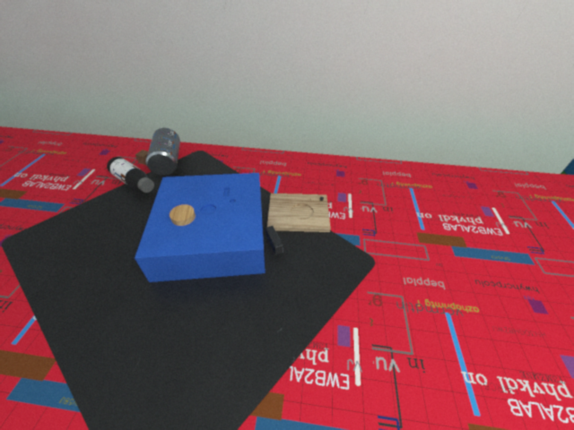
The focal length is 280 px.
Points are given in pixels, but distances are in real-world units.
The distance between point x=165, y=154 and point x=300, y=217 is 33.8 cm.
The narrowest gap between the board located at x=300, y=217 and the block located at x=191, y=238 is 0.9 cm.
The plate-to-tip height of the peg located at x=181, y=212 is 1.2 cm.
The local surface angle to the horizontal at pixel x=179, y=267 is 90°.
